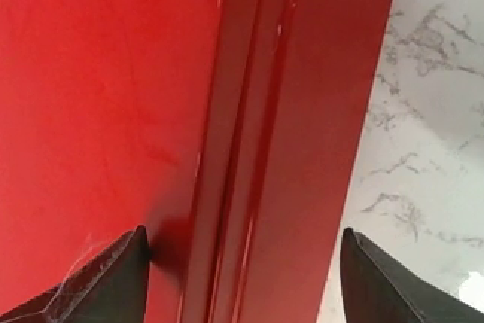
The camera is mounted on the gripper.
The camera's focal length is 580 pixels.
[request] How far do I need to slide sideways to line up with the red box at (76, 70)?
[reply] Left by 4.3 centimeters
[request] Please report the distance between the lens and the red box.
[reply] 15.3 centimeters
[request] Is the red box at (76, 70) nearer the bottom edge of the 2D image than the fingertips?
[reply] No
